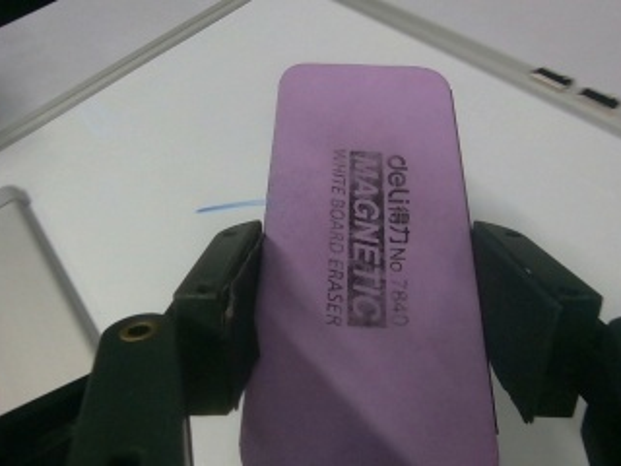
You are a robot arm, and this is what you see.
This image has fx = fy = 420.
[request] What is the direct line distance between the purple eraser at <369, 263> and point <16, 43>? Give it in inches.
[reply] 16.1 inches
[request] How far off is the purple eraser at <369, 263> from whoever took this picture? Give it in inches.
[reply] 3.6 inches
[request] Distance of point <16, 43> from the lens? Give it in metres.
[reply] 0.360 metres
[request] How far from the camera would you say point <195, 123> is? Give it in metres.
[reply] 0.251 metres
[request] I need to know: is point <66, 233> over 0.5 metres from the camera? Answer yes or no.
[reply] No
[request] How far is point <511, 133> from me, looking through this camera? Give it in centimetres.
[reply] 20.1 centimetres
